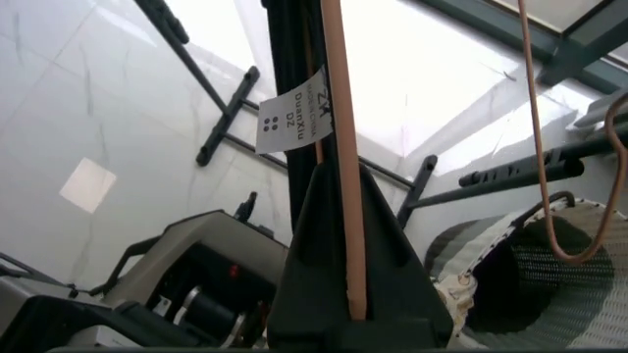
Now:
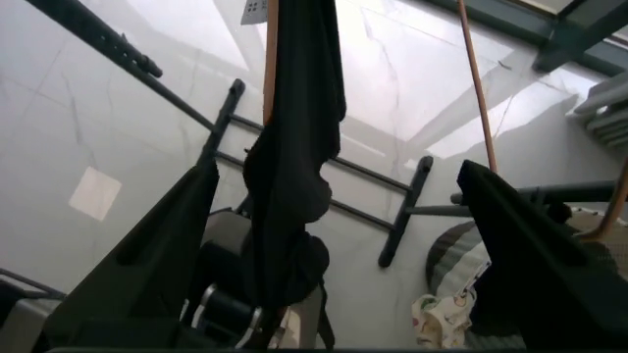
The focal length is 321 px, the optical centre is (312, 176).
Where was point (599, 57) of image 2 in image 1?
[596, 75]
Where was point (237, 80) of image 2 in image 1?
[253, 67]
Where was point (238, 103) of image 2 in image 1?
[252, 89]
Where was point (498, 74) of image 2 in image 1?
[505, 85]
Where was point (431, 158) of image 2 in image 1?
[435, 157]
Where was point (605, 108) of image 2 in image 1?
[602, 123]
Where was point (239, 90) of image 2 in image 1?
[254, 77]
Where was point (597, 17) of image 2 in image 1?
[599, 33]
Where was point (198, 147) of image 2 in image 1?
[208, 128]
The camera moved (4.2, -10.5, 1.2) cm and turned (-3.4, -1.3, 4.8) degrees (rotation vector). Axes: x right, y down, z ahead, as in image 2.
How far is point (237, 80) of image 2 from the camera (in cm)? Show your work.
Same point in image 1: (253, 67)
Lens distortion: small
With the camera's turn undone = (253, 67) rotated by (3.4, 1.3, -4.8) degrees = (249, 51)
Shift in y = 51 − 80 = -29 px
Pixels from centre = 51 − 176 = -125 px
Depth = (focal length × move down − pixels from centre × move ahead) / shift = (321 × (-10.5) − (-125) × 1.2) / (-29) = (-3370.5 − (-150)) / (-29) = -3220.5 / (-29) = 111.1 cm
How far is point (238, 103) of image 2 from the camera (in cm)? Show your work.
Same point in image 1: (252, 89)
Lens distortion: small
With the camera's turn undone = (252, 89) rotated by (3.4, 1.3, -4.8) degrees = (251, 74)
Shift in y = 74 − 103 = -29 px
Pixels from centre = 74 − 176 = -102 px
Depth = (focal length × move down − pixels from centre × move ahead) / shift = (321 × (-10.5) − (-102) × 1.2) / (-29) = (-3370.5 − (-122.4)) / (-29) = -3248.1 / (-29) = 112.0 cm
